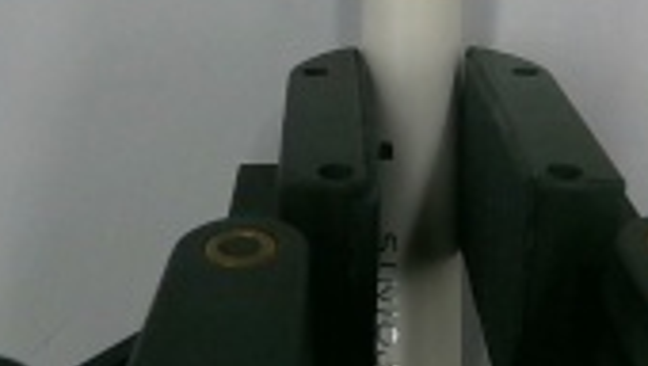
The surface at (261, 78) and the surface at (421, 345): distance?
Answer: 0.046 metres
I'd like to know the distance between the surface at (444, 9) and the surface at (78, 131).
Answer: 0.061 metres
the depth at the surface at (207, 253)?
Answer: 0.069 metres
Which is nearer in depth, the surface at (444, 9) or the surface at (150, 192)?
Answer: the surface at (444, 9)
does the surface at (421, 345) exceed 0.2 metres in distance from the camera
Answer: no
